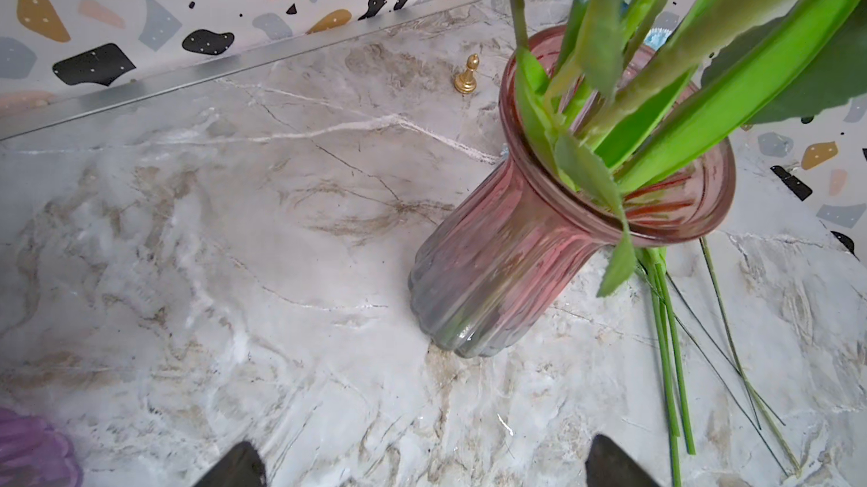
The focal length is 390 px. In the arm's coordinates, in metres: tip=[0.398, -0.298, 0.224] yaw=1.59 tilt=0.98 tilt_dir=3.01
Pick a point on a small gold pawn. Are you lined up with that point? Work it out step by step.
Small gold pawn: pixel (466, 74)
Going straight down, the gripper lands at: (361, 458)
Gap right in the image ~ 0.088 m
Gap up in the image ~ 0.353 m
Image right, in the arm's axes = (cos(yaw), sin(yaw)) = (cos(1.59), sin(1.59)) = (-0.019, 1.000)
Image up, in the arm's axes = (-sin(yaw), cos(yaw)) = (-1.000, -0.019)
Move = gap right * image right + gap up * image up = 0.088 * (-0.019, 1.000) + 0.353 * (-1.000, -0.019) = (-0.355, 0.081) m
New position = tip + move = (0.398, -0.298) + (-0.355, 0.081) = (0.043, -0.217) m
Length of the move = sqrt((-0.355)**2 + 0.081**2) = 0.364 m
Lined up (within 0.02 m)? 0.364 >= 0.02, so no
